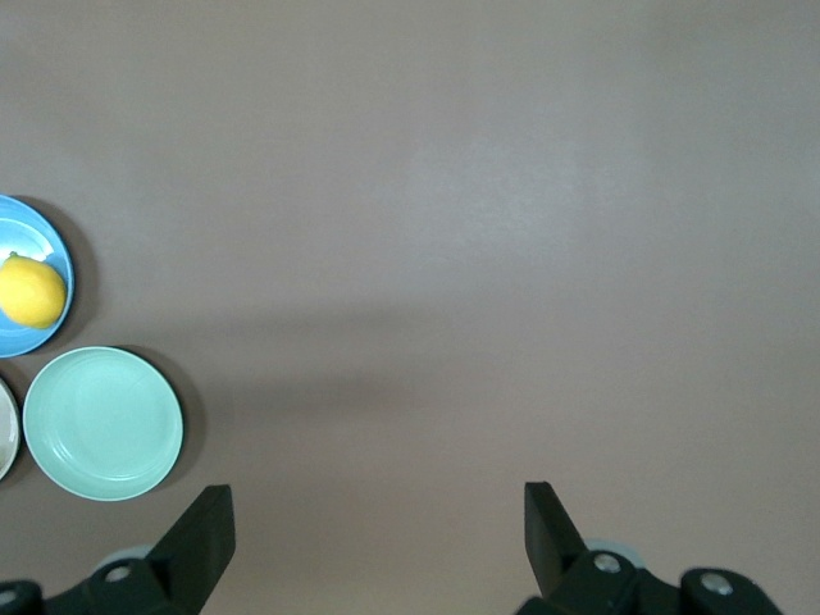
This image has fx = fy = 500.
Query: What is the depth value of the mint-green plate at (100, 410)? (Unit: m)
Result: The camera is 0.622 m from the mint-green plate at (100, 410).
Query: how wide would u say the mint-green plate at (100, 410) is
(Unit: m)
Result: Maybe 0.195 m.
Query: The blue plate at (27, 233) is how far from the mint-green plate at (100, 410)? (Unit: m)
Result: Roughly 0.233 m.
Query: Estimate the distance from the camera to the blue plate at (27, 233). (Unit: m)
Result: 0.594 m.
